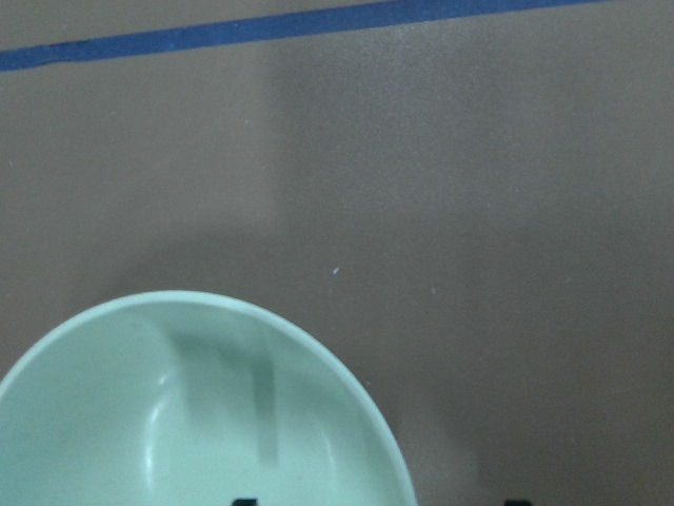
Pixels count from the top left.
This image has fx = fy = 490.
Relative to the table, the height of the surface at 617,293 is 0 centimetres.
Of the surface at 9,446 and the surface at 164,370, the surface at 164,370 is lower.
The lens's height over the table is 18 centimetres.
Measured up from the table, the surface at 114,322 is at 4 centimetres.
